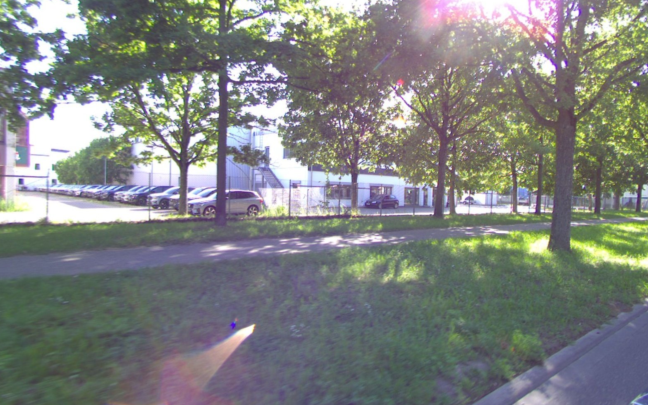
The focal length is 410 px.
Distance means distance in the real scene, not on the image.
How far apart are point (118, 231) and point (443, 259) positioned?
819cm

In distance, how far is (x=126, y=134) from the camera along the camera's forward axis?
705 inches

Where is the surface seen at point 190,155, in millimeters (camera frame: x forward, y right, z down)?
(17856, -5879, -1975)

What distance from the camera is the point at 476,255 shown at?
9411 mm

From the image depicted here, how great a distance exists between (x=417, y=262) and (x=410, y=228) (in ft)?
23.3

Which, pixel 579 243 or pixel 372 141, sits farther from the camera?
pixel 372 141

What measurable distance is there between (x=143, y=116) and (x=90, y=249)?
828 cm

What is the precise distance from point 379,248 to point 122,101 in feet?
36.3

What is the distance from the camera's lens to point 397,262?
26.8 ft

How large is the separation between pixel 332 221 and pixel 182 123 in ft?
22.9

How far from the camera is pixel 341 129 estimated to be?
21.3m

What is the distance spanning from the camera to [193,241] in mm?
9792

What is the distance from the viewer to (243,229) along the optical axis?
12.2 metres

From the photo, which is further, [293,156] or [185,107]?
[293,156]

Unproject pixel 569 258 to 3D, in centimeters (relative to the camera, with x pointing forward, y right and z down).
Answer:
(963, 568, 124)

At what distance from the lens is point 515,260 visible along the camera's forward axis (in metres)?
8.83

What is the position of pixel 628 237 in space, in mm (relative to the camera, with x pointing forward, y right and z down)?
(14645, 10674, 1190)

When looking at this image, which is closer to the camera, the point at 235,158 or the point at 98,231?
the point at 98,231

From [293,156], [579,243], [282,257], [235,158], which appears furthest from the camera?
[293,156]

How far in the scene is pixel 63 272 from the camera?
6.34 metres

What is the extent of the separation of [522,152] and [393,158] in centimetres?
1191

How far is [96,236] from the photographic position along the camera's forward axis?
32.6 feet

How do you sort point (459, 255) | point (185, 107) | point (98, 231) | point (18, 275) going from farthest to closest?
point (185, 107) → point (98, 231) → point (459, 255) → point (18, 275)
